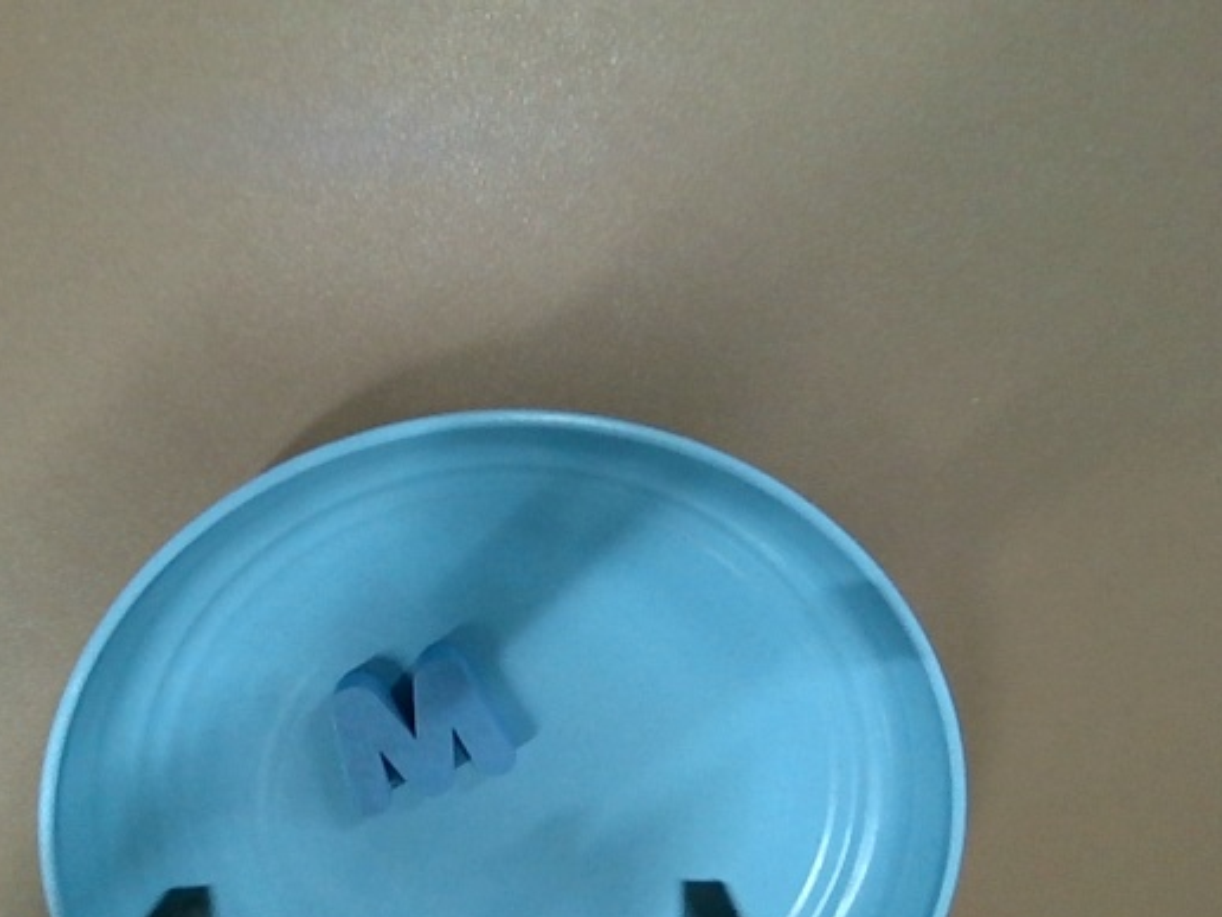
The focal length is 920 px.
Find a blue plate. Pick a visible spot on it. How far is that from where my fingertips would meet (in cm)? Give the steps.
Where the fingertips would meet: pixel (448, 906), depth: about 16.4 cm
Blue plate: pixel (718, 685), depth: about 20.9 cm
Ahead = object depth - fingertip depth = 20.9 - 16.4 = 4.5 cm
Right of the fingertips: about 5.9 cm
Down from the fingertips: about -3.4 cm
Total distance = sqrt(ahead^2 + right^2 + down^2) = sqrt(4.5^2 + 5.9^2 + (-3.4)^2) = 8.2 cm
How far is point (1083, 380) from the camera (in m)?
0.197
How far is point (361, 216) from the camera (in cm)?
18.0
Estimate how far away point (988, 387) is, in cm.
19.6
